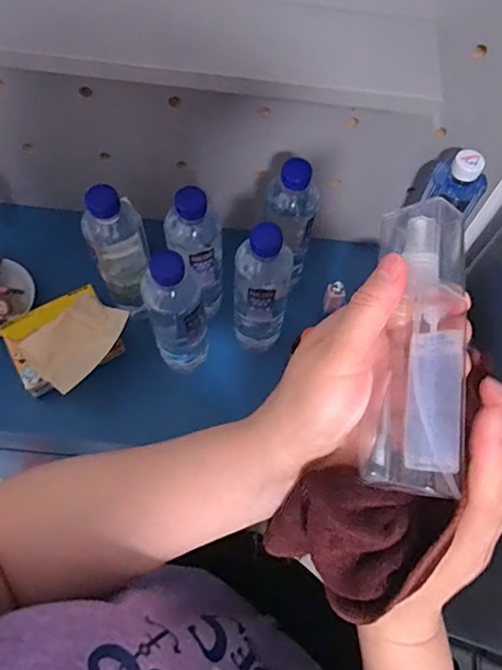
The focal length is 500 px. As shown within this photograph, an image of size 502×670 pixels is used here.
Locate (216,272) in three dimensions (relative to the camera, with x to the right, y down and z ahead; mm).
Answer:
(-42, -76, 608)

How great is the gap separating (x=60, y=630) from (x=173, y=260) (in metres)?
0.320

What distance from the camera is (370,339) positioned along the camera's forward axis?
0.242 metres

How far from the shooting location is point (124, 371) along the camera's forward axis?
27.76 inches

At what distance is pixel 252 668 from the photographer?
314 millimetres

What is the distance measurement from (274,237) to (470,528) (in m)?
0.332

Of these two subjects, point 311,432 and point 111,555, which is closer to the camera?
point 311,432

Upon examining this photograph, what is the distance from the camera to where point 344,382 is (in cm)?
24.0

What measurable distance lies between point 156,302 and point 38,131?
308 millimetres

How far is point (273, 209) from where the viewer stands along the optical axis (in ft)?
1.869

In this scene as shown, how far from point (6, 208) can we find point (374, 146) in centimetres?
56.3

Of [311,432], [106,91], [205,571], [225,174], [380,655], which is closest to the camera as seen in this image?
[311,432]

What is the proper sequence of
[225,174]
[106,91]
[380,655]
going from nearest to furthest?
[380,655]
[106,91]
[225,174]

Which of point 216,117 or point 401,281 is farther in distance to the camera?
point 216,117

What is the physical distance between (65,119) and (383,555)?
0.603 m

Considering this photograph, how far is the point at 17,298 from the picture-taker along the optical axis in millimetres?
693

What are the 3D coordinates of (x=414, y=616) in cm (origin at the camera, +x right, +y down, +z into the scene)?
(8.9, 15.2, 28.0)

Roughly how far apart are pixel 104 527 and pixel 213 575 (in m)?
0.149

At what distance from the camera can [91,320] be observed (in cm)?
63.0

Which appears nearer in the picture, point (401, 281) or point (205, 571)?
point (401, 281)

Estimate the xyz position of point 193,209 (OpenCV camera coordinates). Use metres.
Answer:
(-0.059, -0.128, 0.507)

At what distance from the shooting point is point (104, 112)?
2.003 feet

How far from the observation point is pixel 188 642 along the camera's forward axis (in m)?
0.277
